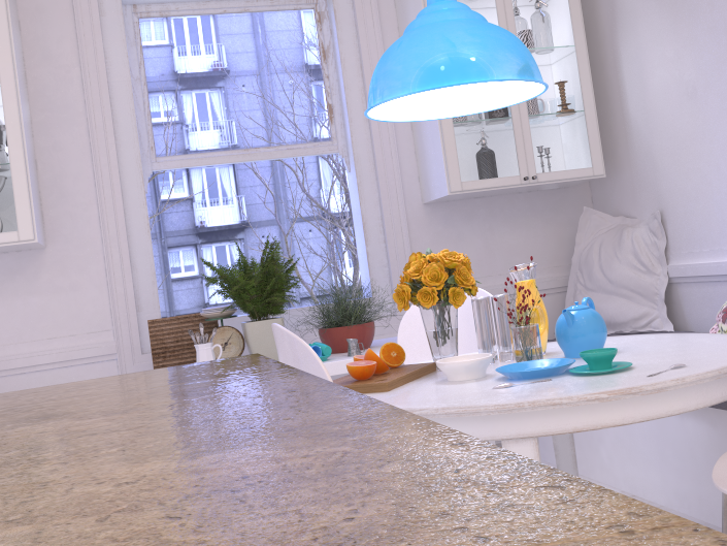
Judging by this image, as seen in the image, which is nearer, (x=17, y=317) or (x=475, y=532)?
(x=475, y=532)

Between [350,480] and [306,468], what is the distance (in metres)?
0.05

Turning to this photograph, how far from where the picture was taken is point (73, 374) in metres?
4.16

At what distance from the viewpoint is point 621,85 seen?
4.39 meters

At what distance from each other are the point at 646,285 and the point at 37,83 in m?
2.95

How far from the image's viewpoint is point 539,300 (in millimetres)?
2442

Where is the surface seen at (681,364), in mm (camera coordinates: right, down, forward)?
(702, 203, 2017)

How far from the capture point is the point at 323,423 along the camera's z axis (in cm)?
58

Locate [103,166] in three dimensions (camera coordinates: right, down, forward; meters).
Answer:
(-1.19, -0.49, 4.21)

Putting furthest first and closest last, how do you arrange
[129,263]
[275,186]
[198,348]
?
[275,186]
[129,263]
[198,348]

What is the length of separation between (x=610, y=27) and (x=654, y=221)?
0.99m

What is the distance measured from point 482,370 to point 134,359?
234 centimetres

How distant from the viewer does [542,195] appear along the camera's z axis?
187 inches

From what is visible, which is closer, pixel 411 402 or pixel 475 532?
pixel 475 532

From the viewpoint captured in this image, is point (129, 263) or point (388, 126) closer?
point (129, 263)

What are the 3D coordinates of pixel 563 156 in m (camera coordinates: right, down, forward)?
(0.96, -0.56, 4.36)

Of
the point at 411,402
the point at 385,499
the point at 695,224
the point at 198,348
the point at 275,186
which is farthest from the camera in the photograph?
the point at 275,186

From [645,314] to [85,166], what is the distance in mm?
2664

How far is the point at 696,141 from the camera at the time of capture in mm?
3886

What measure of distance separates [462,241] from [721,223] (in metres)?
1.30

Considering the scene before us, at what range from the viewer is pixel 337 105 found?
4636mm

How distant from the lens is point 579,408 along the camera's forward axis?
6.14 ft

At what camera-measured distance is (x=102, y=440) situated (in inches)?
25.1
